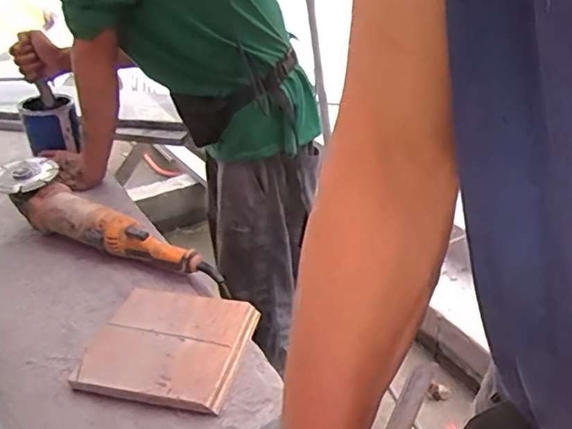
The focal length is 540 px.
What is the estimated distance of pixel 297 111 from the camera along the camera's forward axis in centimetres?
106.6

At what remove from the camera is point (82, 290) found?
820 mm

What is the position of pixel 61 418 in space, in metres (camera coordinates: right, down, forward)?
(-0.241, 0.221, 0.606)

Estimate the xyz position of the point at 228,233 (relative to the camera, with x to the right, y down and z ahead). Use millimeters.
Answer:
(-118, 39, 1135)

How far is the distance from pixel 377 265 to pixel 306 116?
834mm

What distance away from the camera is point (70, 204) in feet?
2.967

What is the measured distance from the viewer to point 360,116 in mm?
267

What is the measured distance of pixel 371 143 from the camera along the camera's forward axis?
0.888ft

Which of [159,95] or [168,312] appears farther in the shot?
[159,95]

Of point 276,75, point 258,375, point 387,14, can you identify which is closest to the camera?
point 387,14

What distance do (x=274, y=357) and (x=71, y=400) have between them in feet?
2.275

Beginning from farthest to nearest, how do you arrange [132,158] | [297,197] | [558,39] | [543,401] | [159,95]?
[132,158] → [159,95] → [297,197] → [543,401] → [558,39]

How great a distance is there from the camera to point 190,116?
3.548ft

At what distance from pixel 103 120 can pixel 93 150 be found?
6.0cm

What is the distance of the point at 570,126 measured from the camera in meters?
0.170

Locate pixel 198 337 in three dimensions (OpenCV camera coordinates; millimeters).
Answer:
(-110, 156, 696)

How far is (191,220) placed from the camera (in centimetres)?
247.6

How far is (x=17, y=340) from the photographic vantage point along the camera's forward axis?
0.729 meters

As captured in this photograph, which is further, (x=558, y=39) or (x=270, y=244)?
(x=270, y=244)

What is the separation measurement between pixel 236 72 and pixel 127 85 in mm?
417

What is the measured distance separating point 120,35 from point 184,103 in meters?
0.161

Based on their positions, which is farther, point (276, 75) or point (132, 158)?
point (132, 158)

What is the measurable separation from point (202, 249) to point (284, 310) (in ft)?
4.246
